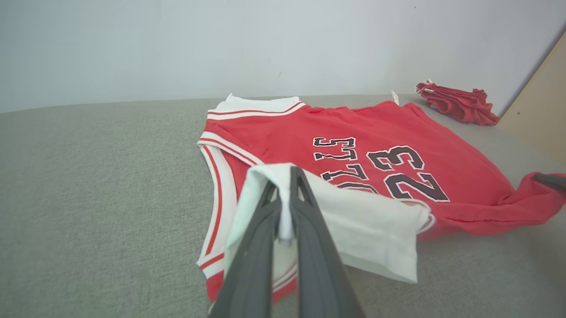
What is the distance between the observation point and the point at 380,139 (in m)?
0.32

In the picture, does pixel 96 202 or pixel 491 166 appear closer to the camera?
pixel 96 202

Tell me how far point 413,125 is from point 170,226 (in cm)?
39.6

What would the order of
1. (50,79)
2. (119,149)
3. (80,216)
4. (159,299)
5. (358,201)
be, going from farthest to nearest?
(50,79)
(119,149)
(80,216)
(159,299)
(358,201)

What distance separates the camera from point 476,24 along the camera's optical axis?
0.68 meters

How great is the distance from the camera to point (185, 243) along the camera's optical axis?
0.600ft

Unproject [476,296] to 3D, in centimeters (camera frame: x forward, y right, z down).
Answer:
(19.2, 18.1, 12.1)

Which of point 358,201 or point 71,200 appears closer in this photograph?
point 358,201

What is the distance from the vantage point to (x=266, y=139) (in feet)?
0.95

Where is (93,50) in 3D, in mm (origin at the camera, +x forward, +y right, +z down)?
(422, -388, -242)

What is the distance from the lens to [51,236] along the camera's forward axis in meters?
0.17

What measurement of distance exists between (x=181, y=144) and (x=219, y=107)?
0.10 metres

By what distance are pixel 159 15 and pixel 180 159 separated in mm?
371

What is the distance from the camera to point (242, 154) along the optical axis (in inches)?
10.20

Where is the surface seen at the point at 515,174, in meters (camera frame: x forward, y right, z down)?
(0.338, 0.385, 0.010)

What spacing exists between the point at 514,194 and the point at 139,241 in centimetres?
43.2

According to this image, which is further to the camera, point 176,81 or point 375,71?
point 375,71

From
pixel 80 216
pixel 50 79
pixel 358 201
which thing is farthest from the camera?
pixel 50 79

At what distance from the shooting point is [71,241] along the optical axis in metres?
0.17

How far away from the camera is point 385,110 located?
1.296 feet

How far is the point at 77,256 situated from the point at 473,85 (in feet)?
4.10

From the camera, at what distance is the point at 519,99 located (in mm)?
988

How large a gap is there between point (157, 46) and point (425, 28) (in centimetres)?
74.9
